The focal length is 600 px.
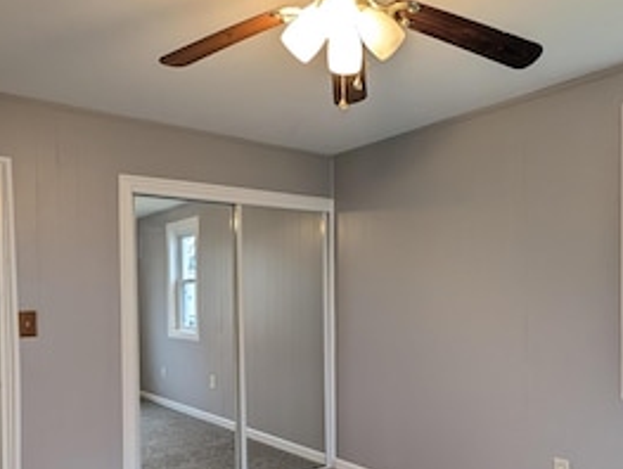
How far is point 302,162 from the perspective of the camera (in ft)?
14.2

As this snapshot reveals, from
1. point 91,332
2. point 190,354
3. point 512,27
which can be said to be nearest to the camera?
point 512,27

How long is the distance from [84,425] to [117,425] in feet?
0.58

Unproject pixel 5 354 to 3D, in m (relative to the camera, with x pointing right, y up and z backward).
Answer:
(-1.53, -0.63, -3.13)

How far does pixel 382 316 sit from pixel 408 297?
28cm

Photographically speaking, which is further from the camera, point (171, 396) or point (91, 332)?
point (171, 396)

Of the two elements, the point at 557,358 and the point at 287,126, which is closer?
the point at 557,358

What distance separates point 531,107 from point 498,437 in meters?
1.77

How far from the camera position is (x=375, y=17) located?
168 centimetres

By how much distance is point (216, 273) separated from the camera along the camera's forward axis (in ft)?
15.8

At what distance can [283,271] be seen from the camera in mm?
4510

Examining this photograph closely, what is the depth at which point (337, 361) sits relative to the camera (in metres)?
4.29

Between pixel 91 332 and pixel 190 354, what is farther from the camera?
pixel 190 354

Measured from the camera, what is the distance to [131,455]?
341cm

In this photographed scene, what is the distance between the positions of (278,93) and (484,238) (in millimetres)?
1354

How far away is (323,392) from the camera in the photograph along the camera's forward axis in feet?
14.2

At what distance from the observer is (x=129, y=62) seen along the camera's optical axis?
282cm

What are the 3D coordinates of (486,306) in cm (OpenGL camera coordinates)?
(100, -42, -325)

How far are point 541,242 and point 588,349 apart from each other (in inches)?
23.1

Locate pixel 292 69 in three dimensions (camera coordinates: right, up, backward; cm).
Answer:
(-7, 73, -284)

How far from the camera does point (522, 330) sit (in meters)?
3.05

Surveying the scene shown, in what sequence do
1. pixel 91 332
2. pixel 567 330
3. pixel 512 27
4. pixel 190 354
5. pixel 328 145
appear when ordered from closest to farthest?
1. pixel 512 27
2. pixel 567 330
3. pixel 91 332
4. pixel 328 145
5. pixel 190 354

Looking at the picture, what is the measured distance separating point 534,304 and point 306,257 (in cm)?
189
